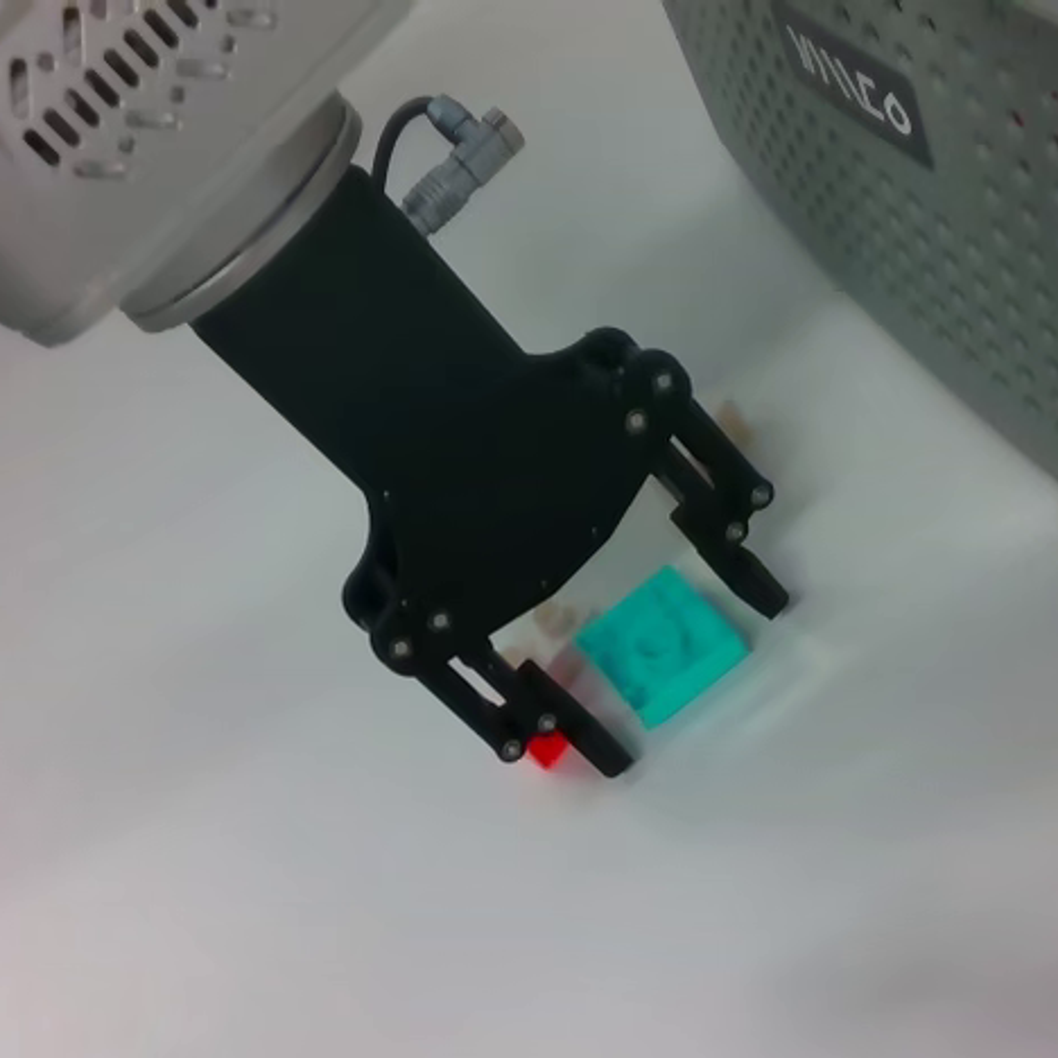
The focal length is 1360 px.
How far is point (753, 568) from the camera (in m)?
0.335
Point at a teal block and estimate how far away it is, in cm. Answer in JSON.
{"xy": [661, 645], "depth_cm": 33.8}
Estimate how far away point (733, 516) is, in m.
0.331
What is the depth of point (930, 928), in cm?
28.3
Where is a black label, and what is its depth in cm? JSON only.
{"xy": [842, 73], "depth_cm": 28.2}
